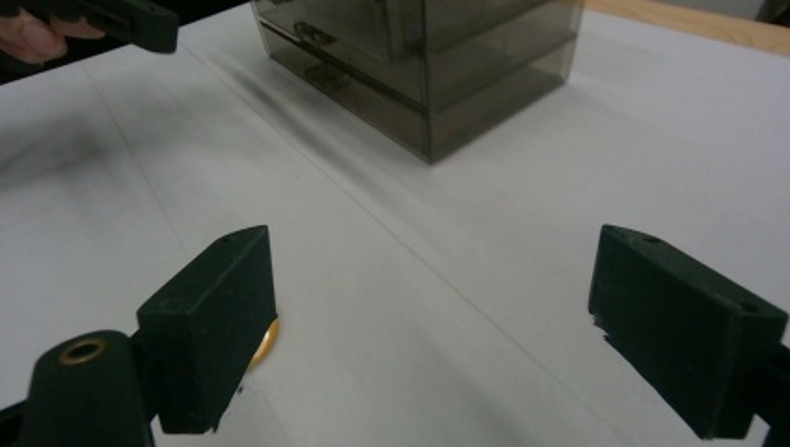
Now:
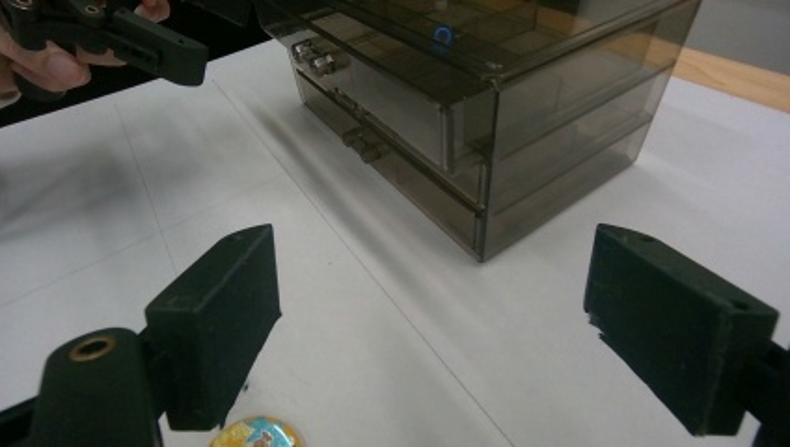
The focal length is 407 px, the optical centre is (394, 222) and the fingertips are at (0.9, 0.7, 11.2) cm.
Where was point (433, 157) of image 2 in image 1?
[374, 52]
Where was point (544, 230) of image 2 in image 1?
[489, 138]
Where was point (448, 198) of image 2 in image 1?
[397, 108]
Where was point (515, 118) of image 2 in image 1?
[444, 21]
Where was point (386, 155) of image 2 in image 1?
[345, 86]
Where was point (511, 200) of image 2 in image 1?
[451, 99]
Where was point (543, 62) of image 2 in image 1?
out of view
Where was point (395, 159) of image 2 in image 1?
[353, 86]
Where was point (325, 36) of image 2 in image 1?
out of view
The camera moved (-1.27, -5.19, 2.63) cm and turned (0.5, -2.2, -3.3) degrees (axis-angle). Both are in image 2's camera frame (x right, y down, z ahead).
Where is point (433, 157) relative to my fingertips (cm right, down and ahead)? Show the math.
In image 1: (374, 52)
Lens distortion: small
With the camera's turn undone = (374, 52) rotated by (-0.5, 2.2, 3.3) degrees = (399, 56)
Shift in y = 56 - 157 = -101 px
Pixels from centre = 56 - 222 = -166 px
Depth = (focal length * move down - pixels from centre * move ahead) / shift = (407 * (-5.19) - (-166) * 2.63) / (-101) = (-2112.33 - (-436.58)) / (-101) = -1675.75 / (-101) = 16.6 cm
Right of the camera = (x - centre x) * depth / focal length = (433 - 394) * 16.6 / 407 = 1.6 cm
Down from the camera = (y - centre y) * depth / focal length = (157 - 222) * 16.6 / 407 = -2.7 cm
Offset = (right, down, depth) - fingertips = (1.6, -2.7, 16.6) - (0.9, 0.7, 11.2) = (0.7, -3.4, 5.4) cm
Between the fingers? no
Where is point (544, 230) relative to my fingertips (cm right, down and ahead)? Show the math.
In image 1: (489, 138)
Lens distortion: small
With the camera's turn undone = (489, 138) rotated by (-0.5, 2.2, 3.3) degrees = (510, 147)
Shift in y = 147 - 230 = -83 px
Pixels from centre = 147 - 222 = -75 px
Depth = (focal length * move down - pixels from centre * move ahead) / shift = (407 * (-5.19) - (-75) * 2.63) / (-83) = (-2112.33 - (-197.25)) / (-83) = -1915.08 / (-83) = 23.1 cm
Right of the camera = (x - centre x) * depth / focal length = (544 - 394) * 23.1 / 407 = 8.5 cm
Down from the camera = (y - centre y) * depth / focal length = (230 - 222) * 23.1 / 407 = 0.5 cm
Offset = (right, down, depth) - fingertips = (8.5, 0.5, 23.1) - (0.9, 0.7, 11.2) = (7.6, -0.2, 11.9) cm
Between the fingers? no
